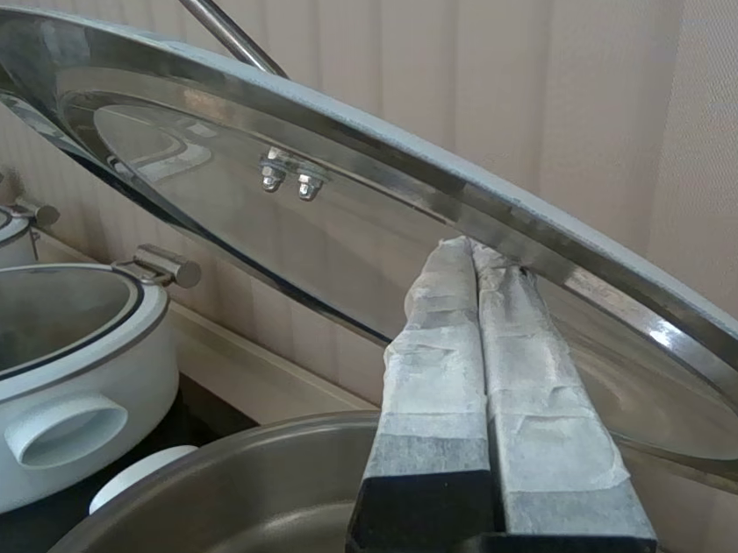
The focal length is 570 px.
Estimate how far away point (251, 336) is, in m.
0.700
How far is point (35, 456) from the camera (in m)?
0.423
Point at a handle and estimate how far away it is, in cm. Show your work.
Location: (73, 424)
Endpoints: (57, 400), (78, 459)
Size in the image = √((78 - 57)² + (459 - 400)²) = 63 px
Real size ≈ 5.0 cm
Depth = focal length × real size / size in the image = 570 × 5.0 / 63 = 45.2 cm
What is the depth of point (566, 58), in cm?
34.2
